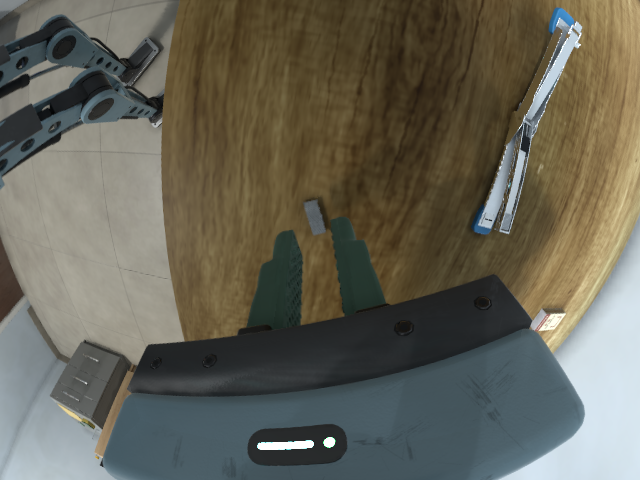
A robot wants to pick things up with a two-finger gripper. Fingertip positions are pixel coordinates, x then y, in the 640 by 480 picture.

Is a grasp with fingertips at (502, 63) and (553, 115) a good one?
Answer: Yes

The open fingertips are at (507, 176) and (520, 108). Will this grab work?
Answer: No

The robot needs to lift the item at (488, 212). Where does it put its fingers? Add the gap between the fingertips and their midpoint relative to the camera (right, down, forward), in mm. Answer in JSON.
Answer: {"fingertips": [[502, 76], [546, 127]], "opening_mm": 61, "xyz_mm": [152, -101, 135]}

